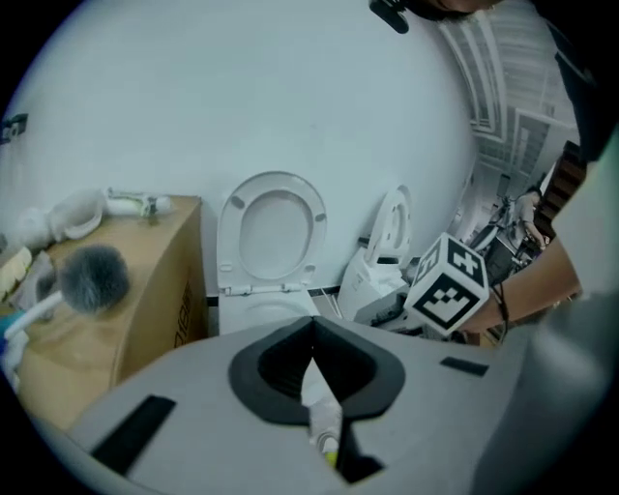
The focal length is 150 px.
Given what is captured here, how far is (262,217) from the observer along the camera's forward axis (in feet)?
1.353

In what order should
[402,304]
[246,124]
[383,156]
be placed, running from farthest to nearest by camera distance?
[383,156] → [246,124] → [402,304]

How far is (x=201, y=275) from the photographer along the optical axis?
55.6 cm

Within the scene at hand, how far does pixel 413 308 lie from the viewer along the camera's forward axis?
12.9 cm

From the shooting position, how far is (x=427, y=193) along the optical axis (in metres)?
1.120

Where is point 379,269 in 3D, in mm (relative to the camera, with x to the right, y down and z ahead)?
(441, 146, 871)

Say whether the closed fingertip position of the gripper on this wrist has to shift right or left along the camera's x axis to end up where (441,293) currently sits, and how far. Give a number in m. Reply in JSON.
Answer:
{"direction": "right", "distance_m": 0.116}

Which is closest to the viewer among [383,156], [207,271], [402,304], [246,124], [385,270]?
[402,304]

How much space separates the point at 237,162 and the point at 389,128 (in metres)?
0.825

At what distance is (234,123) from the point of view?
1.306 feet

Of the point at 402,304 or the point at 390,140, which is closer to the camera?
the point at 402,304

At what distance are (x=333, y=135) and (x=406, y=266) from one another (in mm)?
1802

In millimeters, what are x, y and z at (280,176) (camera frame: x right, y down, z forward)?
(-83, -194, 378)

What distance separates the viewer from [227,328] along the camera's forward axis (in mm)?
369

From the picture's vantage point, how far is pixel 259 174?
353mm

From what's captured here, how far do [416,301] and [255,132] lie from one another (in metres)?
0.658

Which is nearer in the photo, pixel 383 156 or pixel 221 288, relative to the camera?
pixel 221 288

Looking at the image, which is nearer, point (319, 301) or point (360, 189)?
point (360, 189)

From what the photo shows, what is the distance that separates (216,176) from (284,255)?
0.403 meters

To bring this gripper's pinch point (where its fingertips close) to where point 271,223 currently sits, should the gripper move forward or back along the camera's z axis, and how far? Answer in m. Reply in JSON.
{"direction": "forward", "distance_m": 0.323}

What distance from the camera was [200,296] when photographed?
20.49 inches

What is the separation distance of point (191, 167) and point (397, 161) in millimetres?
1092

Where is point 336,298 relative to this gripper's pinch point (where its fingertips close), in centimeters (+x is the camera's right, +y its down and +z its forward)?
(20.9, 38.3, 106.4)

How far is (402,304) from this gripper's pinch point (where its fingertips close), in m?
0.156

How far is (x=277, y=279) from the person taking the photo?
51.9 cm

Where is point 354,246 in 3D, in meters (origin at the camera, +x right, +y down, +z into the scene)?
(0.316, -0.002, 1.016)

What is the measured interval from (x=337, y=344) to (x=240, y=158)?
0.625m
